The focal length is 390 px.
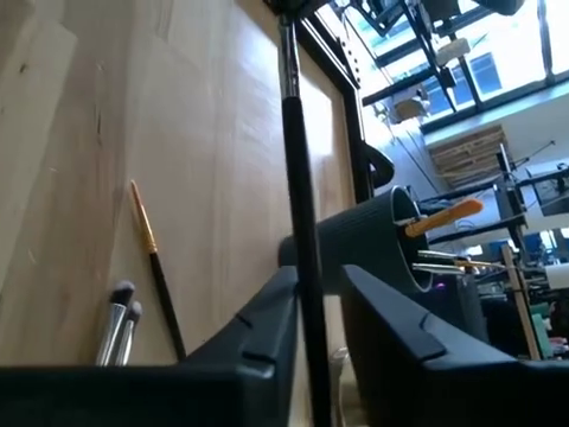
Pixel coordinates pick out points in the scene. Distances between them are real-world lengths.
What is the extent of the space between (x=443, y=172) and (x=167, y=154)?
524.0 cm

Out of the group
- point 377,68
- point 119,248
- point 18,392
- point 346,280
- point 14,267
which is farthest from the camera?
point 377,68

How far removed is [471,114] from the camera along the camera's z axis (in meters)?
4.64

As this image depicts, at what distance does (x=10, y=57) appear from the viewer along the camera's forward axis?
0.605ft

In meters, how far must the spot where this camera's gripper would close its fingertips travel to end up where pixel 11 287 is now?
0.14

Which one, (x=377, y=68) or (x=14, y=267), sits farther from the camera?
(x=377, y=68)

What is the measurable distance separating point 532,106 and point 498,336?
2.77 meters

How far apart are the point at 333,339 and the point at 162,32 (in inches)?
11.76

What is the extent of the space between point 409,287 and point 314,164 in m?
0.21

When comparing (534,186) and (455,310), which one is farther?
(534,186)

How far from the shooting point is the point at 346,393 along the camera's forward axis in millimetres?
321

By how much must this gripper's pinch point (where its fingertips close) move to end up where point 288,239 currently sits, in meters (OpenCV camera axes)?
(-0.008, 0.004, 0.226)

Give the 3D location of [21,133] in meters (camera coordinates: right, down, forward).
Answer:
(-0.123, -0.038, 0.179)

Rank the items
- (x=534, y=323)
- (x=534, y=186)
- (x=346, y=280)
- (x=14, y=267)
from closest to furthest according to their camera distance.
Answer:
(x=346, y=280) → (x=14, y=267) → (x=534, y=323) → (x=534, y=186)

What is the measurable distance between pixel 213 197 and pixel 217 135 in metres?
0.05

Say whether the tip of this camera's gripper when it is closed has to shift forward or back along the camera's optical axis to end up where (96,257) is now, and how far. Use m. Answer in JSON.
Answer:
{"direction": "forward", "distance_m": 0.084}

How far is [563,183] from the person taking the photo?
2859 mm

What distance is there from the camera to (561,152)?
14.423 feet

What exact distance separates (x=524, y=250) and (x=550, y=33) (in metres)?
2.45

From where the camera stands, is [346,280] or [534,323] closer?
[346,280]

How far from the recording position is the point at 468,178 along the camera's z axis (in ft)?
16.11

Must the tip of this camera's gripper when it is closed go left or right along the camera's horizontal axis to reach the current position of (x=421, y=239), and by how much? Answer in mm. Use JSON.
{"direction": "right", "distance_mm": 102}

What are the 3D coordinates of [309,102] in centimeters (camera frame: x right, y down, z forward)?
(3.2, -13.7, 47.2)

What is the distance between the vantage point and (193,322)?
0.764ft

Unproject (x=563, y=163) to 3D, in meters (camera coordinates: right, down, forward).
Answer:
(2.154, -0.389, 2.907)

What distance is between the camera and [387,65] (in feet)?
12.99

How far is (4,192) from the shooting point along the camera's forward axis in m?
0.17
